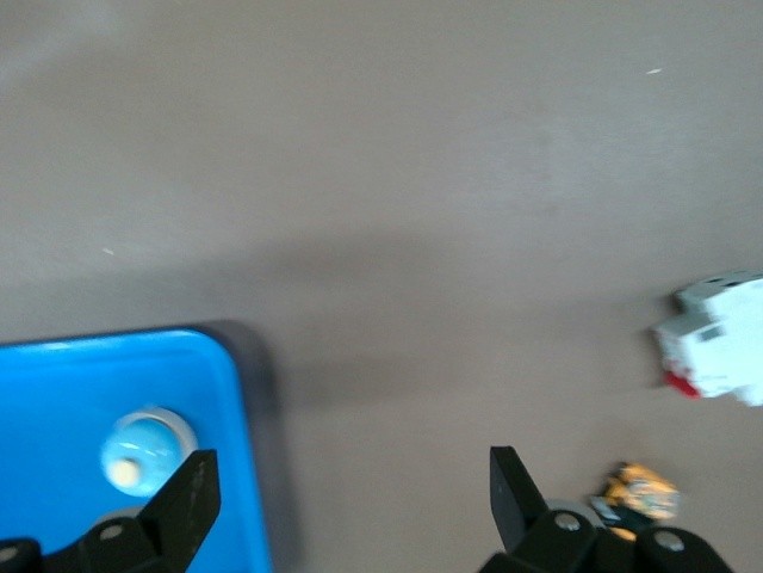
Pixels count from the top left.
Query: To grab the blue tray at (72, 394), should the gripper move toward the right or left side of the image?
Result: left
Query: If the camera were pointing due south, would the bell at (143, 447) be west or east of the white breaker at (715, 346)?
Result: east
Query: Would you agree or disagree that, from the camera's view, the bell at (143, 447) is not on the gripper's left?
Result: disagree
